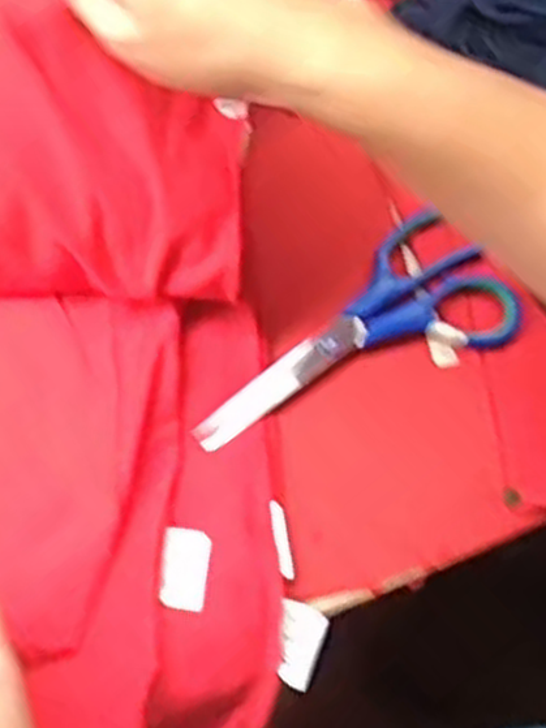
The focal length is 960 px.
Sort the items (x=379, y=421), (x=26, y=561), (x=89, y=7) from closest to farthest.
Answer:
(x=89, y=7)
(x=26, y=561)
(x=379, y=421)

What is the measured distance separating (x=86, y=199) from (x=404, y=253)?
182mm

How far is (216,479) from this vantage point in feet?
1.57

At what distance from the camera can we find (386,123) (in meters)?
0.34

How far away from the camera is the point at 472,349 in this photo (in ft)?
1.66

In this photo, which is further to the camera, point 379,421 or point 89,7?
point 379,421

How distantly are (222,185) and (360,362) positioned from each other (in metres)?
0.13

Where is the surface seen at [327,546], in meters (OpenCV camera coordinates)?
(0.025, 0.085, 0.482)

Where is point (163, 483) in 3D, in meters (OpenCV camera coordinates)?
(-0.053, 0.056, 0.467)

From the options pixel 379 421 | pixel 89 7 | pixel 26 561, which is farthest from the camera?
pixel 379 421

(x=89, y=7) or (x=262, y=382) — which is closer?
(x=89, y=7)

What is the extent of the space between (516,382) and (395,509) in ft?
0.29

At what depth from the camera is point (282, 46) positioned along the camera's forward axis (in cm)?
32.6

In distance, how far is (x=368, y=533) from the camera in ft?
1.60

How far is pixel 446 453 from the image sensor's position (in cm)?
50.2

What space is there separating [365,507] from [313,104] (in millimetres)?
226

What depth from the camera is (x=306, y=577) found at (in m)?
0.47

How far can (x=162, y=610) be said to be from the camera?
453mm

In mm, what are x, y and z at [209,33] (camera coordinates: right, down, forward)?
(-22, -115, 321)

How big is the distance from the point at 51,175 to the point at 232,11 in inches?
5.22

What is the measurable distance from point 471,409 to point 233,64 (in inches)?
9.72

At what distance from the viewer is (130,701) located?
42.3 cm
